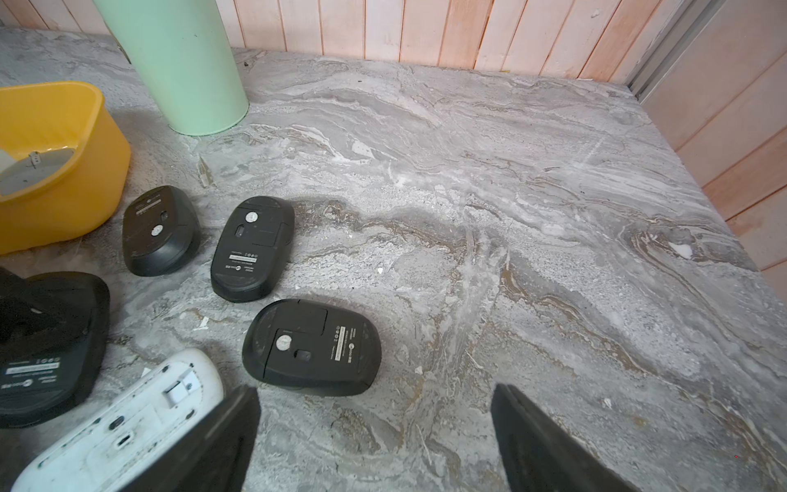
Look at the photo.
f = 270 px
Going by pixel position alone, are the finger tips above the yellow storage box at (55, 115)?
No

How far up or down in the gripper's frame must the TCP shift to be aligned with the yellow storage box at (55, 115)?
Up: 7.0 cm

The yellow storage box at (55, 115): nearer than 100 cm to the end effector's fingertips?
Yes

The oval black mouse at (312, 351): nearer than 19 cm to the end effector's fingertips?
Yes

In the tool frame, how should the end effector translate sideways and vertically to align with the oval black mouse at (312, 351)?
Left: 4.6 cm, down: 6.1 cm

